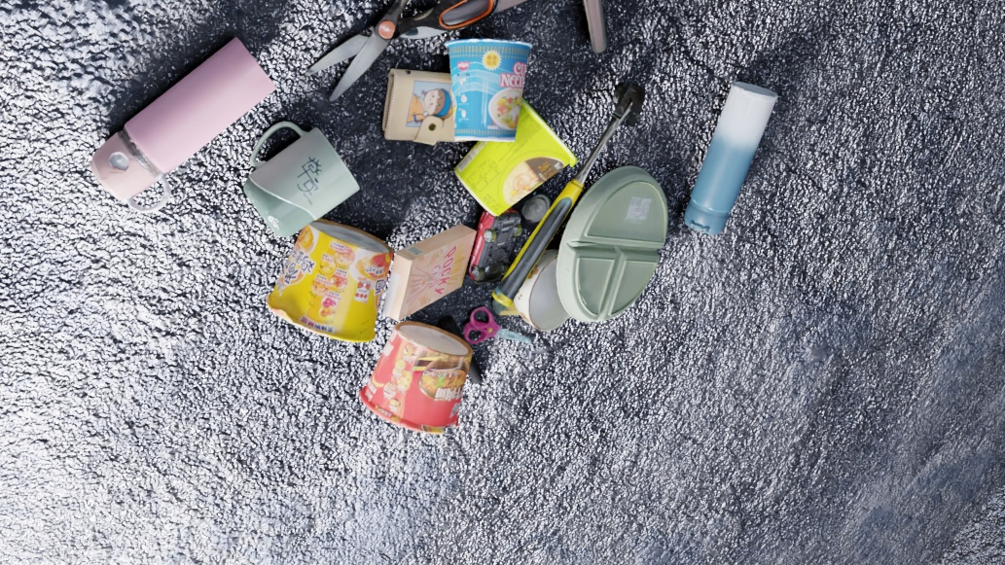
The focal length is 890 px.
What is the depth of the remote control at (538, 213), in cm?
119.6
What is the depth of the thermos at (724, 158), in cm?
127.3
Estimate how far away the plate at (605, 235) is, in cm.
124.0
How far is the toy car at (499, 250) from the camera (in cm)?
117.4
